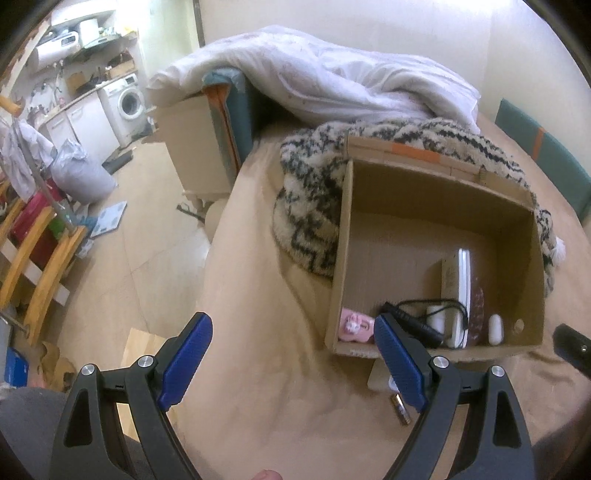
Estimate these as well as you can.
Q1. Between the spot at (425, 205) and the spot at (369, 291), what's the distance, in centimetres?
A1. My estimate is 13.5 centimetres.

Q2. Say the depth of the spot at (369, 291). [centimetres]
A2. I'd say 27.3 centimetres.

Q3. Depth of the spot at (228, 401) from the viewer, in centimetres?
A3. The camera is 20.7 centimetres from the spot at (228, 401).

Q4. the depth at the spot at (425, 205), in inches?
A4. Roughly 10.1 inches from the viewpoint.

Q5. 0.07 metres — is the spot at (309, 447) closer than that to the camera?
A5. Nope.

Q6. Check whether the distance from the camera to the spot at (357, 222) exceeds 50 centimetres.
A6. Nope.

